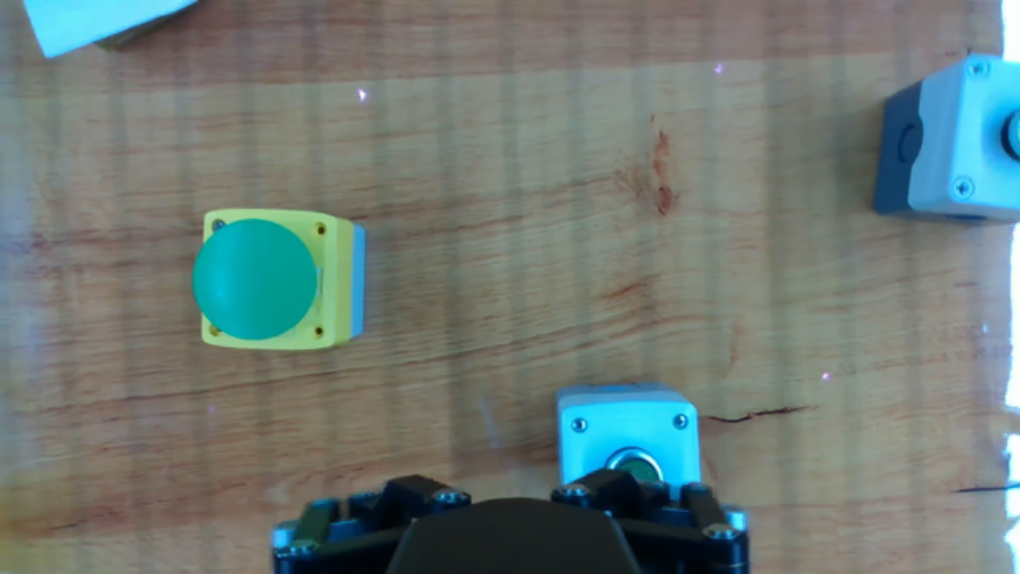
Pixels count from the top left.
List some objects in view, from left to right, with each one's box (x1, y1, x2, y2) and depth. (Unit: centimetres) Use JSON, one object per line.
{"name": "light blue object", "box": [193, 218, 317, 340], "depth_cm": 35.8}
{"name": "light blue object", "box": [351, 225, 367, 338], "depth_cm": 42.9}
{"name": "light blue object", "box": [556, 383, 701, 499], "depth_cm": 37.6}
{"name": "light blue object", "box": [873, 54, 1020, 225], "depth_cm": 36.4}

